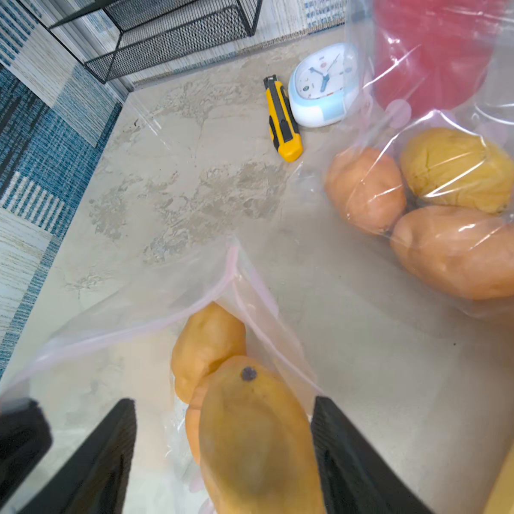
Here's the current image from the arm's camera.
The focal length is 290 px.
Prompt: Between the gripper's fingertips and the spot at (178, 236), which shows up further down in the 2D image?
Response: The gripper's fingertips are further down in the 2D image.

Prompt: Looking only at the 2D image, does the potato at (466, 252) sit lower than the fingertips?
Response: No.

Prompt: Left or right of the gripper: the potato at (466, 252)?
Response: right

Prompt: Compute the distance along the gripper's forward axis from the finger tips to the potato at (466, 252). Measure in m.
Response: The potato at (466, 252): 0.121 m.

